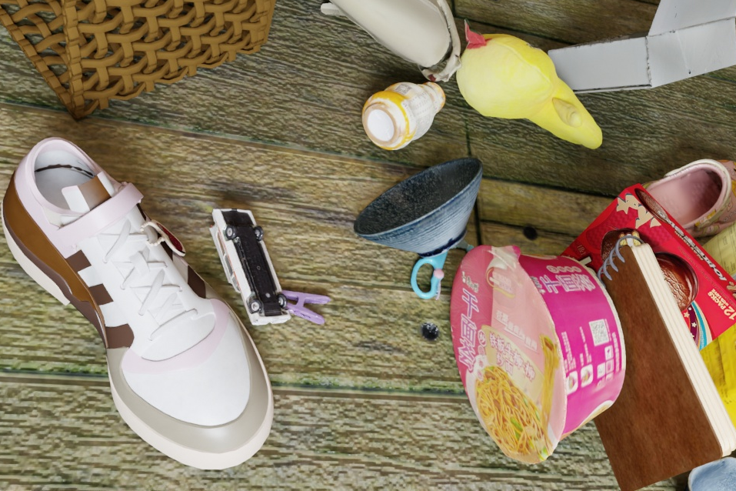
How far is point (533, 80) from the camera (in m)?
0.767
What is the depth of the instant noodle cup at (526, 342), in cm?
59.2
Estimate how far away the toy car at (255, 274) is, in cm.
61.5
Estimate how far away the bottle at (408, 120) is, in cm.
76.0
